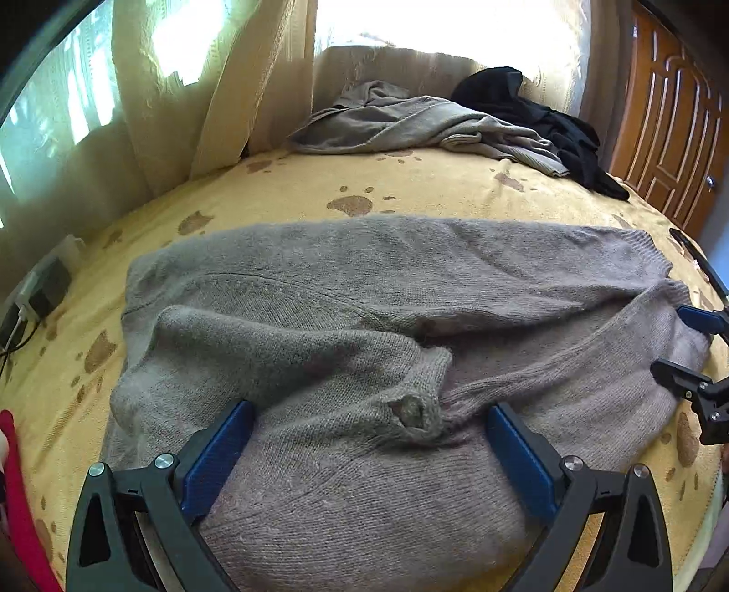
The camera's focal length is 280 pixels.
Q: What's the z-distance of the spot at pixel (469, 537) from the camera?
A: 0.068 meters
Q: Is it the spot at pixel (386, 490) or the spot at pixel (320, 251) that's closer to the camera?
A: the spot at pixel (386, 490)
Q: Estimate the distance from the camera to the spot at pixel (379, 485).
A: 0.081 meters
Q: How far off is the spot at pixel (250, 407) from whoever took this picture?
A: 0.099 meters
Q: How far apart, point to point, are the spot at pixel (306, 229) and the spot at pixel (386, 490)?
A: 0.144 meters
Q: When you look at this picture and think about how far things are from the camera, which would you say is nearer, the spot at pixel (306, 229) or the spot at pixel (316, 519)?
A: the spot at pixel (316, 519)
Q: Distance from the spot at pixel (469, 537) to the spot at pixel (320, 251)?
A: 0.148 meters
